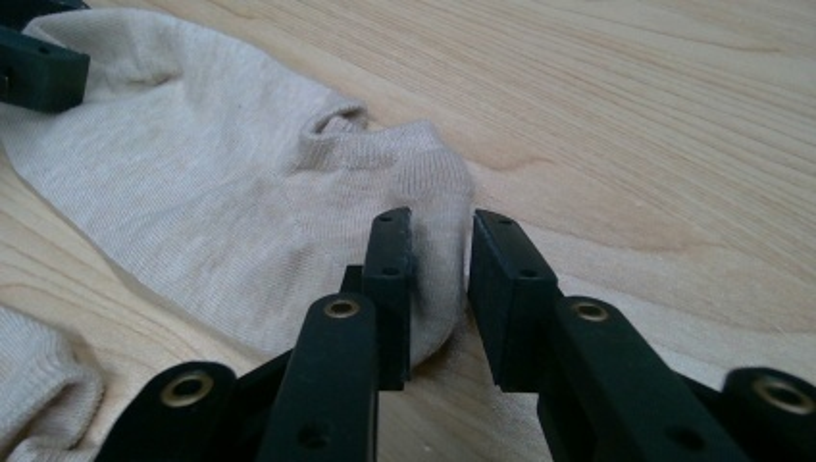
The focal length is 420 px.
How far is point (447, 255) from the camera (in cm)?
9.1
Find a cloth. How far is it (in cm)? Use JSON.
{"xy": [214, 168], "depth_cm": 11.9}
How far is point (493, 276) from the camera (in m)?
0.079
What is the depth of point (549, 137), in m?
0.138
